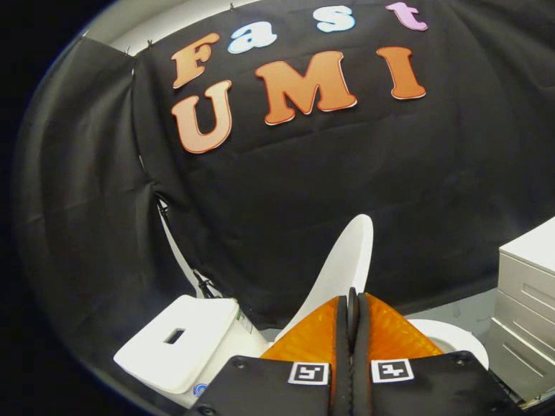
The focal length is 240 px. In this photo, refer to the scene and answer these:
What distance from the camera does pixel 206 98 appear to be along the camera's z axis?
96.4cm

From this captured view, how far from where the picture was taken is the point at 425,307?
36.74 inches

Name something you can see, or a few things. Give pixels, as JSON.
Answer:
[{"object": "white oval plastic toilet lid", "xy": [344, 266]}]

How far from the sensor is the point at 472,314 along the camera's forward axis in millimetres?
739

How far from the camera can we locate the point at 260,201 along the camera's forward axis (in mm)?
1018

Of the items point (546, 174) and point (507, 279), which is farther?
point (546, 174)

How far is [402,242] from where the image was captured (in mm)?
890

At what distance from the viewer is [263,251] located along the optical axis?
1.109m

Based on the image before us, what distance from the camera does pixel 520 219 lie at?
27.70 inches

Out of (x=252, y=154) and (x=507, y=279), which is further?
(x=252, y=154)

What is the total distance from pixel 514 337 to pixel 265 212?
1.056m

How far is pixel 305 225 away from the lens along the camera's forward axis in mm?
991

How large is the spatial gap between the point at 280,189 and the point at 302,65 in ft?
2.000

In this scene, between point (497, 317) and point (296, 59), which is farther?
point (296, 59)

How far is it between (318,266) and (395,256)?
1.154 ft

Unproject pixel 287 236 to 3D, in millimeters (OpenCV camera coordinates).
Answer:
(43, 144, 1035)

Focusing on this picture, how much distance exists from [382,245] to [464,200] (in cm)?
43.9

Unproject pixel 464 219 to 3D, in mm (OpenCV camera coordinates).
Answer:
(801, 64, 792)
